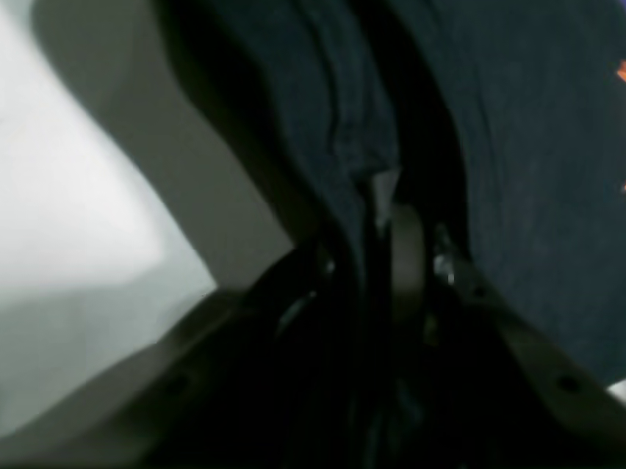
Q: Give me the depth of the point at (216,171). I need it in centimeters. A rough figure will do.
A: ~9 cm
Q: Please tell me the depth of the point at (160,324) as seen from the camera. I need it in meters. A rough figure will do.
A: ~0.09 m
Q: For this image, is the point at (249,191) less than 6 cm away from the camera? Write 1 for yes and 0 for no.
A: 0
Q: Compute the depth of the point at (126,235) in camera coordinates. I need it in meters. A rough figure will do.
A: ~0.09 m
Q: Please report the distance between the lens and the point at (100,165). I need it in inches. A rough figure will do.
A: ~3 in
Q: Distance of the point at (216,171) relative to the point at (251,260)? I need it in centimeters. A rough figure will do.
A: ~2 cm
